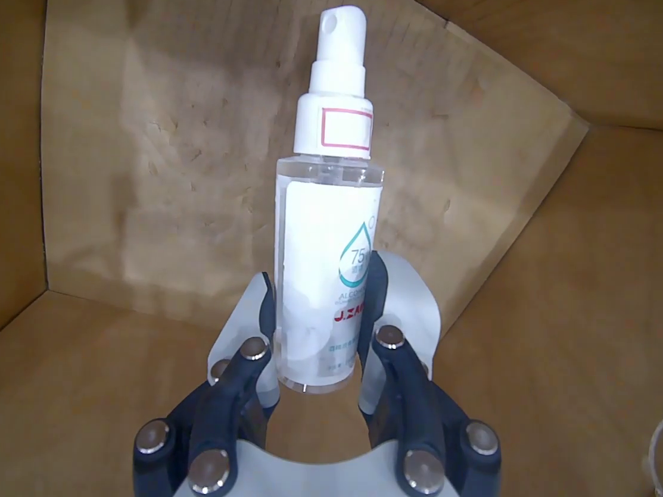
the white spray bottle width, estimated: 0.03 m
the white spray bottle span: 0.13 m
